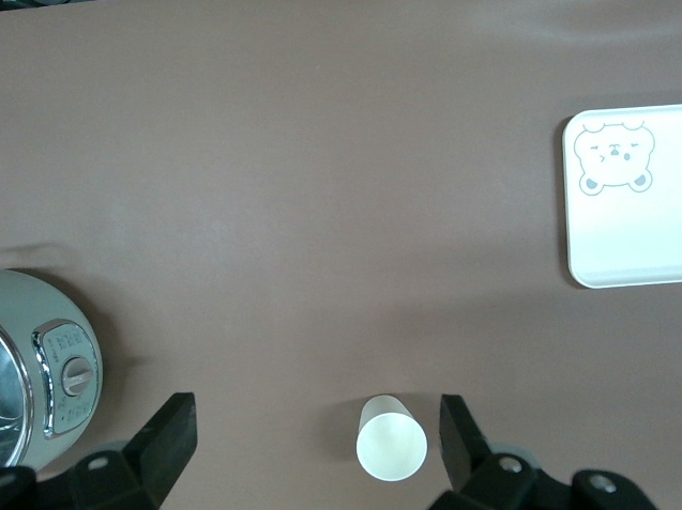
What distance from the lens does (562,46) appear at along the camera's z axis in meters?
0.517

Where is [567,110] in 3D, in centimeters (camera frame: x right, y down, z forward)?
(28.6, -18.2, 51.9)

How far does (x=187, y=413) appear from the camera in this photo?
0.142 m

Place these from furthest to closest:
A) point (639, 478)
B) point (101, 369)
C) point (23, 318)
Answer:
point (639, 478)
point (101, 369)
point (23, 318)

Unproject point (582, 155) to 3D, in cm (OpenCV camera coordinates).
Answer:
(30.5, -12.5, 51.8)

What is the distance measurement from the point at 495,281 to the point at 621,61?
319 mm

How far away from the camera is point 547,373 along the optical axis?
528 mm

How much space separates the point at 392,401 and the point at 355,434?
7.4cm

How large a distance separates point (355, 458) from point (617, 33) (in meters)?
0.632

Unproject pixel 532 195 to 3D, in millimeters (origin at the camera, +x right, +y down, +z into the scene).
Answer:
(242, -76, 522)

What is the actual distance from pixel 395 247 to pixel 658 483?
464 millimetres

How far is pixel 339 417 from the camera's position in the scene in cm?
53.0

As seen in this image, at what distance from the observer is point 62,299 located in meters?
0.484

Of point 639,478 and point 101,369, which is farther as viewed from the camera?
point 639,478

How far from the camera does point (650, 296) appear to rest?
0.526 m

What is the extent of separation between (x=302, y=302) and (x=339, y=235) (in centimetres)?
9.6

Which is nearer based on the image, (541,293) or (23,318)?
(23,318)

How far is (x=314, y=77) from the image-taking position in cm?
51.7

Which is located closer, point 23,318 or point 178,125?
point 23,318

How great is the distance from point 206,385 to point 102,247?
0.219 m

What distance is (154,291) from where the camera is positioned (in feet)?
1.720

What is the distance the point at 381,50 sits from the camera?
51.7 centimetres

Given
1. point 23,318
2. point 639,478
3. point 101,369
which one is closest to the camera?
point 23,318
